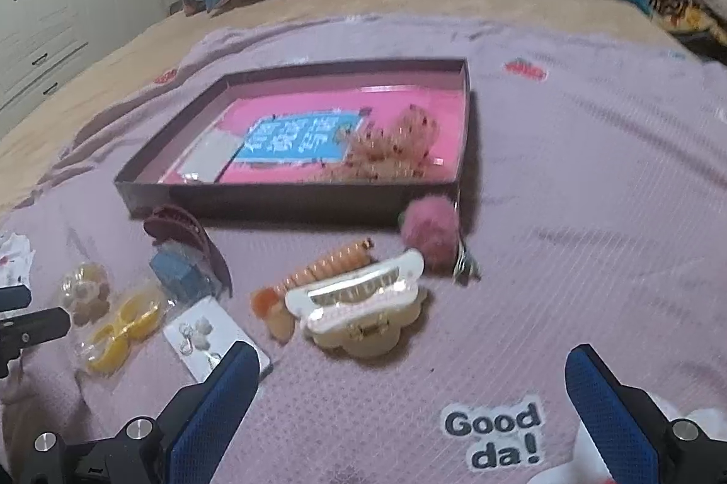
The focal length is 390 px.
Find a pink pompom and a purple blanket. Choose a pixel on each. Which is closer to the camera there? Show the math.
Pink pompom: pixel (431, 227), depth ≈ 21.3 cm
Purple blanket: pixel (654, 216), depth ≈ 24.3 cm
Comparison: 21.3 < 24.3
Answer: pink pompom
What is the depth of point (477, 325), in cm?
19.9
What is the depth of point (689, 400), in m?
0.152
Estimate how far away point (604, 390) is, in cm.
8.4
